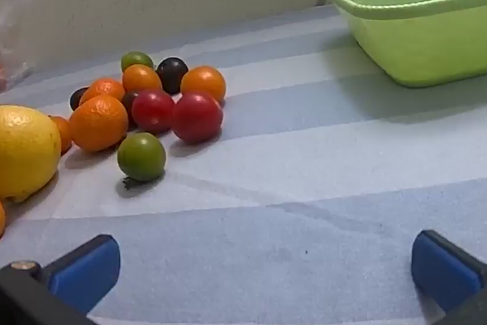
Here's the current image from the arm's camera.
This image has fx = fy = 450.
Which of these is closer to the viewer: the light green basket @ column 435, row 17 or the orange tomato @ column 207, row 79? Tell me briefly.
The light green basket, I think.

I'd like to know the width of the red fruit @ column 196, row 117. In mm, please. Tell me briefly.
Somewhere near 29 mm.

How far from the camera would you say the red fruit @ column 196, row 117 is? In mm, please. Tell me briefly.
About 250 mm.

